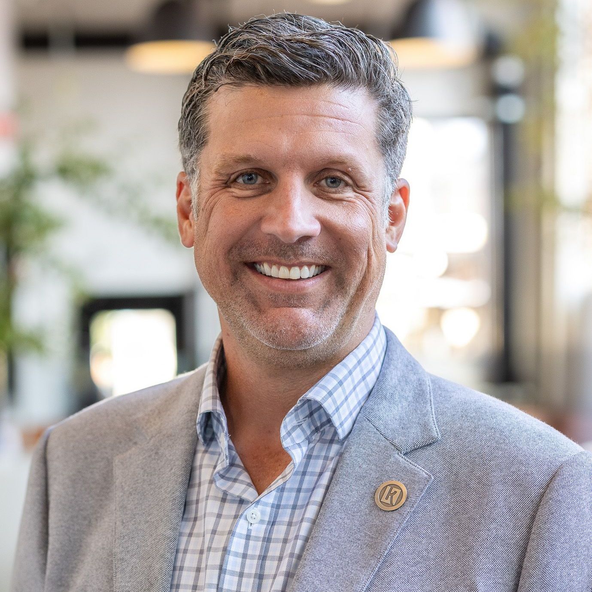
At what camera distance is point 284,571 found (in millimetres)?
1188

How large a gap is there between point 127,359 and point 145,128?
1.94 m

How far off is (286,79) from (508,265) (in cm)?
598

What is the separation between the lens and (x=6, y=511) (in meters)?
2.95

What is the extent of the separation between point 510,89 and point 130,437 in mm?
6179

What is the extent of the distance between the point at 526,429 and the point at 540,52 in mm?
4369

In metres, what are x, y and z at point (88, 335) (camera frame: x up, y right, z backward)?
(-0.33, -1.73, -7.30)

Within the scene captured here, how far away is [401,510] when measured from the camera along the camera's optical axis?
3.86 ft

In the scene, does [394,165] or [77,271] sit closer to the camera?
[394,165]

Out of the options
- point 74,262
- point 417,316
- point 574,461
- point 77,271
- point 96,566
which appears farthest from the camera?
point 417,316

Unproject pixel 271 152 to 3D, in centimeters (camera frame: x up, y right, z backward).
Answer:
(20, -3, -123)

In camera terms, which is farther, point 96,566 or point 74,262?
point 74,262

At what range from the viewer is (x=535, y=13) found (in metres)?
6.35

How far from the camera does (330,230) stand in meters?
1.26

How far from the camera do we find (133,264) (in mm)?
7312

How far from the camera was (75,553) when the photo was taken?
1394 millimetres

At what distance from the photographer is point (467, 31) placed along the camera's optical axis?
4.17 meters

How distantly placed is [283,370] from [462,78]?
6238 millimetres

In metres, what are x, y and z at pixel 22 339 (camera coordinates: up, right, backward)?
(-0.20, -1.24, -3.97)

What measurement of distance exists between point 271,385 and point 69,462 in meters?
0.38

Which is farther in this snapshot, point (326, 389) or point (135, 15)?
point (135, 15)

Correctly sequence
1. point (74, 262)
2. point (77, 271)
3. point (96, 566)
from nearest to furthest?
point (96, 566), point (77, 271), point (74, 262)

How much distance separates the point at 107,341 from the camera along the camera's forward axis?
7230 millimetres
